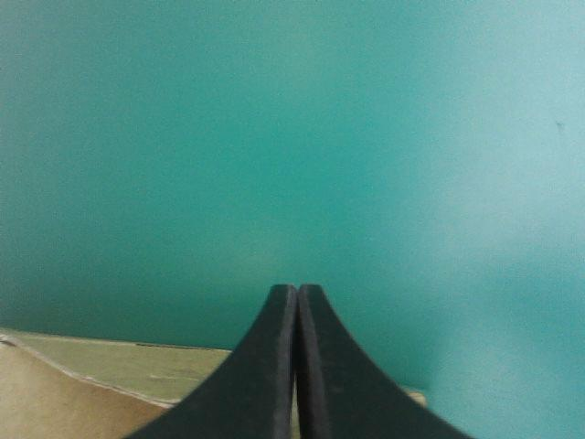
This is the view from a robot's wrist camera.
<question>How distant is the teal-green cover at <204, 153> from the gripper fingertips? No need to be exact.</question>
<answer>Close to 27 cm.</answer>
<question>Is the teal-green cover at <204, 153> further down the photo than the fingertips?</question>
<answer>No.</answer>
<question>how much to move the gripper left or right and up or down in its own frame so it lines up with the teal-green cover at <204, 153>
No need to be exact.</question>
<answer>You'd move 7 cm to the left and 2 cm down.</answer>
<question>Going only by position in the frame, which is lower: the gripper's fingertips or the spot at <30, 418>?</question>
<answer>The spot at <30, 418> is lower in the frame.</answer>
